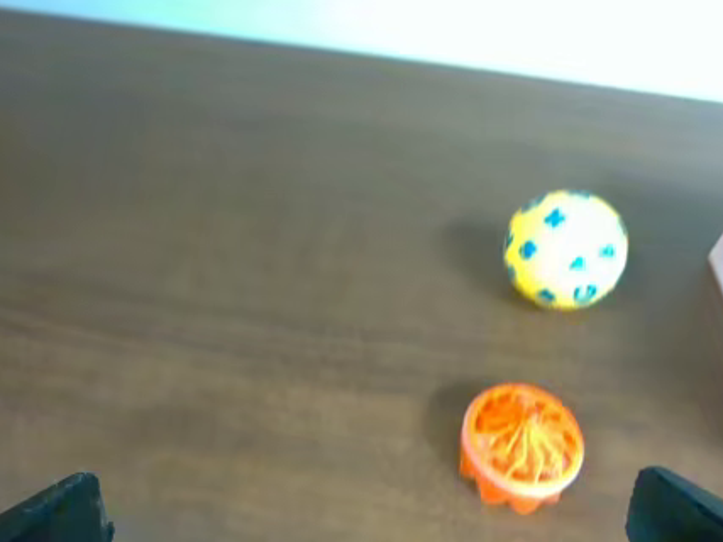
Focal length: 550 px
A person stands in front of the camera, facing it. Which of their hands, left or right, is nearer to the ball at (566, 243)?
left

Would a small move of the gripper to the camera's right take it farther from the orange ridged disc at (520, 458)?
no

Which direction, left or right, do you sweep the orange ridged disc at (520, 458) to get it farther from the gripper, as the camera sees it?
right

